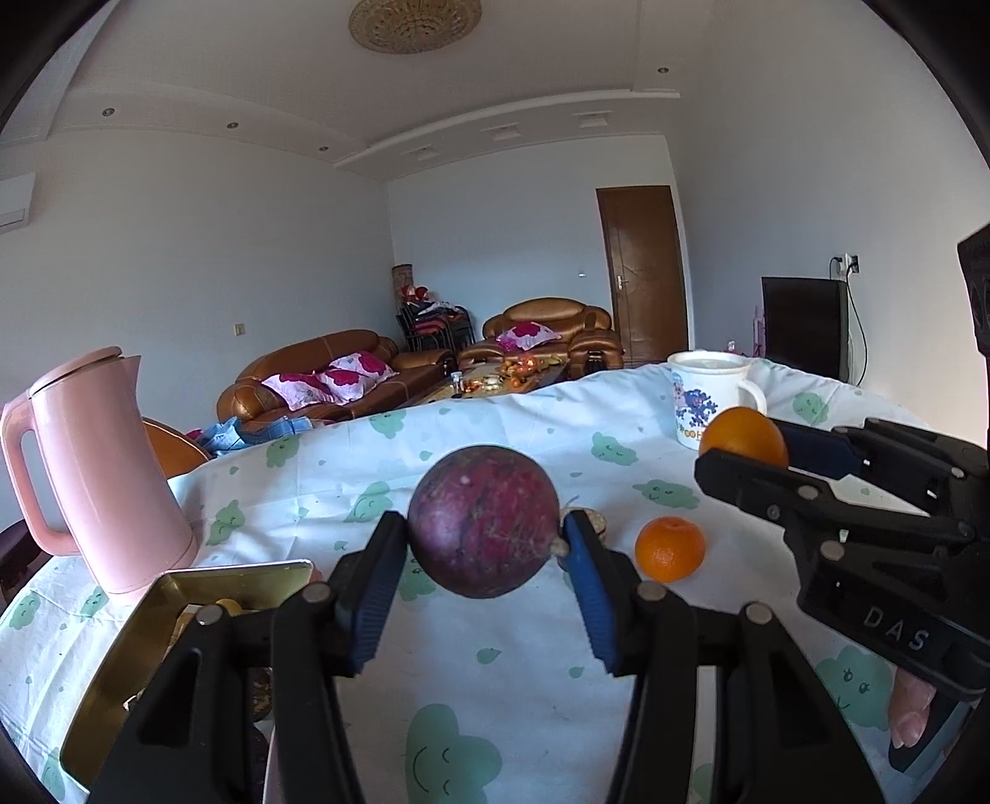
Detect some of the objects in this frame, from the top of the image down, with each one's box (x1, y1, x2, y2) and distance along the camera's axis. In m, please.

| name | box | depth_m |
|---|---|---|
| brown wooden door | [597, 186, 688, 366] | 3.633 |
| brown leather sofa | [458, 297, 623, 378] | 3.600 |
| pink and white pillow | [496, 322, 561, 352] | 3.462 |
| brown leather sofa | [217, 330, 454, 425] | 2.125 |
| white mug | [668, 350, 767, 450] | 0.334 |
| pink and white pillow | [329, 351, 397, 382] | 3.004 |
| wooden coffee table | [400, 361, 568, 408] | 2.201 |
| pink and white pillow | [317, 368, 382, 404] | 2.576 |
| pink and white pillow | [262, 374, 337, 411] | 2.225 |

